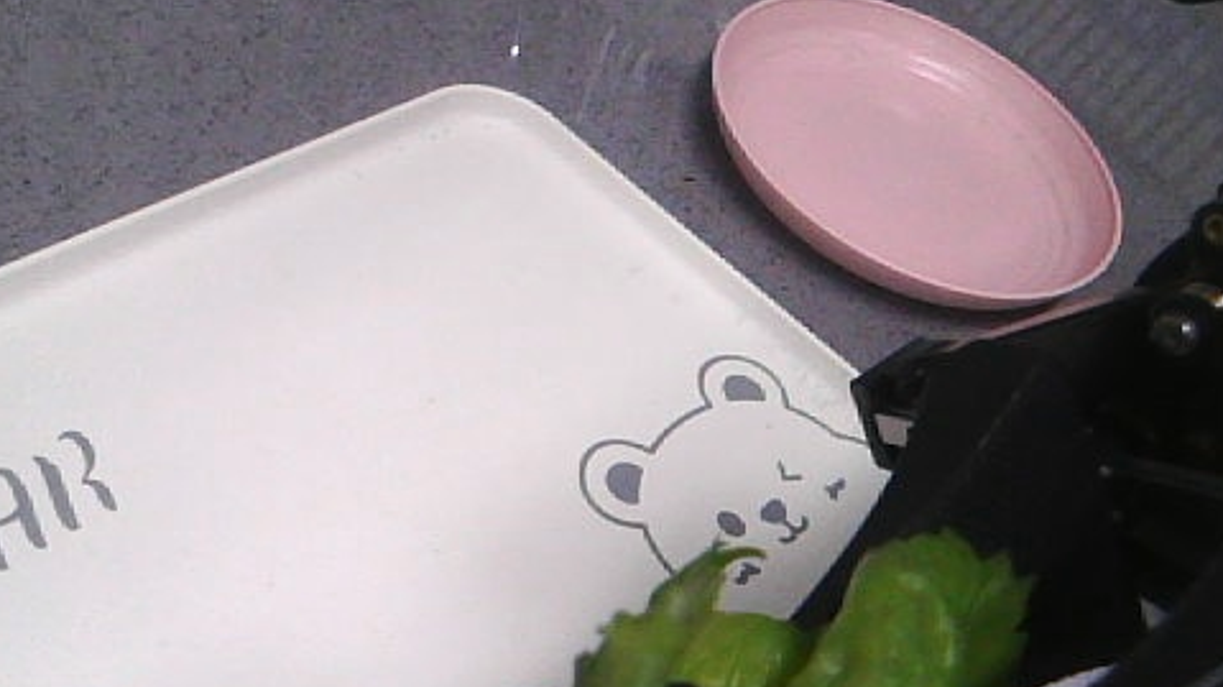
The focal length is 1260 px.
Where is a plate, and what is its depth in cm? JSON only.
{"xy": [887, 134], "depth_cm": 59.1}
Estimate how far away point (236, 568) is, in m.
0.364
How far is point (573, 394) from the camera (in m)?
0.442
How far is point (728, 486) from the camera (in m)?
0.437
